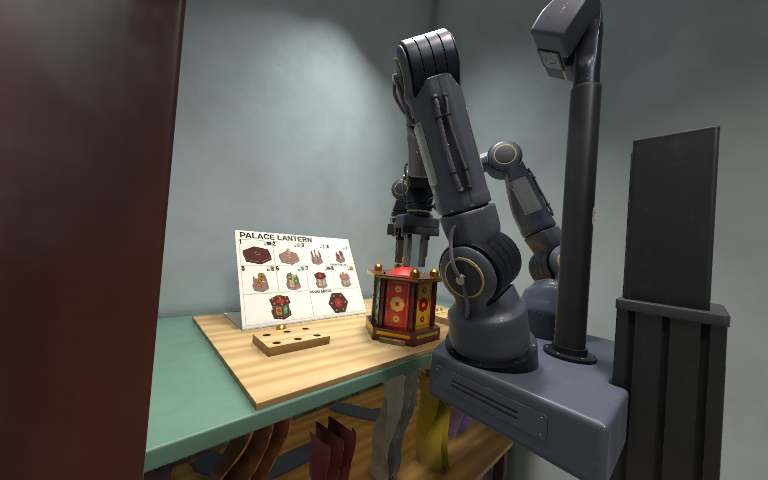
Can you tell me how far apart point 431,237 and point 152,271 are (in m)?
1.45

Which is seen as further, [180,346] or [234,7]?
[234,7]

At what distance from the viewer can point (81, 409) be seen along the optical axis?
108 millimetres

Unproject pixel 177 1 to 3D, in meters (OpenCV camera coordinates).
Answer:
(-0.091, -0.106, 0.123)

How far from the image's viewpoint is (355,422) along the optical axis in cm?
113.1

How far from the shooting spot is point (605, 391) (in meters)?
0.41

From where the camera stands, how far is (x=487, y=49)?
4.454 ft

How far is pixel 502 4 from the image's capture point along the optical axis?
1316 millimetres

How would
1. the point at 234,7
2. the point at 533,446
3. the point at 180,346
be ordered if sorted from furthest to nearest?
the point at 234,7
the point at 180,346
the point at 533,446

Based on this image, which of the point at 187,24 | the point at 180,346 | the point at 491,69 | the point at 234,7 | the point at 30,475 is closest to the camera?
the point at 30,475

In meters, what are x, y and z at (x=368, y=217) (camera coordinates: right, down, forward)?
(-0.075, -0.109, 1.353)

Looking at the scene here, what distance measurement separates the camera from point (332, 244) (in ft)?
3.50

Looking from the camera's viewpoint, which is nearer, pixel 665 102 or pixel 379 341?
pixel 379 341

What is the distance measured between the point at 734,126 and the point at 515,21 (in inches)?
35.95

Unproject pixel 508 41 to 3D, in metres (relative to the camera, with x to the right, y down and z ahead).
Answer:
(0.572, -0.912, 1.282)

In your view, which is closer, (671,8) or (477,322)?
(477,322)

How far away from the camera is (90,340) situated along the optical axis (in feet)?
0.36

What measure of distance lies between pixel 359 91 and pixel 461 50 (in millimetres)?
633

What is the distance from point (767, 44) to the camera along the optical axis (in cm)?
75.1

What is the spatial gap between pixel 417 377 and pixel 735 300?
89.3 cm

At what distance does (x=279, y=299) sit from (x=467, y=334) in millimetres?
584

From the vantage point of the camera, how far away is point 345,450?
27.09 inches

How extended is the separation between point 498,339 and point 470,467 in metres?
0.80
